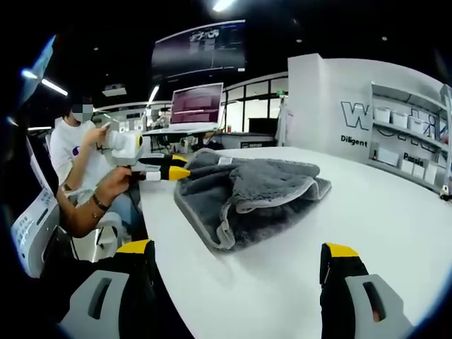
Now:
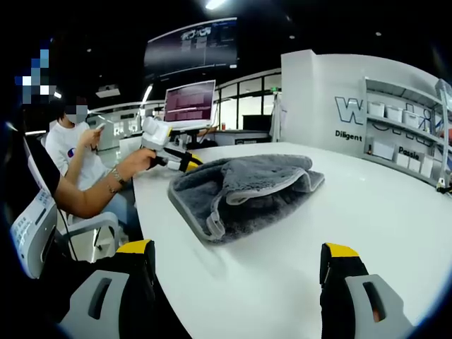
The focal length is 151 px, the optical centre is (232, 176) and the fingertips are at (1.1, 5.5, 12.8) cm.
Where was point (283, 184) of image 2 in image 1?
[294, 194]
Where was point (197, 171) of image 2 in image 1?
[204, 176]
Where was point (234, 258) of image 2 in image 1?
[242, 267]
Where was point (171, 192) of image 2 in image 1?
[178, 197]
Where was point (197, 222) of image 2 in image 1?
[205, 229]
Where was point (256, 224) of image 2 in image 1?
[265, 233]
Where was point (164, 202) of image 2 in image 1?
[170, 206]
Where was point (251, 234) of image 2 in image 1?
[260, 243]
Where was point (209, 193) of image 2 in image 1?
[217, 200]
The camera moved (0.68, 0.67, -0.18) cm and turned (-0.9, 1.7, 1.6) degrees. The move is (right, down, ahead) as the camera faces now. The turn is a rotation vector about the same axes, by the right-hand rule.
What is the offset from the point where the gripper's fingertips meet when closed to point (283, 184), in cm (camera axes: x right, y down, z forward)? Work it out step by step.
In image 1: (294, 194)
Lens distortion: small
Corrected for the turn = (294, 194) rotated by (0.9, -1.7, -1.6) degrees = (289, 190)
Shift in x = 289 - 283 = 6 px, too small to triangulate
Estimated depth: about 17.3 cm
Right of the camera: about 6.0 cm
Down from the camera: about 0.9 cm
From the fingertips = (right, down, depth) - fingertips = (6.0, 0.9, 17.3) - (1.1, 5.5, 12.8) = (4.9, -4.6, 4.5) cm
Is that point where the fingertips would close? no
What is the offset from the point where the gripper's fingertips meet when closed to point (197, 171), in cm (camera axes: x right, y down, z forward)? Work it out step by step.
In image 1: (204, 176)
Lens distortion: small
Corrected for the turn = (204, 176) rotated by (0.9, -1.7, -1.6) degrees = (199, 174)
Shift in y = 174 - 171 = 3 px, too small to triangulate
Estimated depth: about 29.2 cm
Right of the camera: about -7.0 cm
Down from the camera: about -0.9 cm
From the fingertips = (right, down, depth) - fingertips = (-7.0, -0.9, 29.2) - (1.1, 5.5, 12.8) = (-8.1, -6.4, 16.4) cm
Is that point where the fingertips would close? no
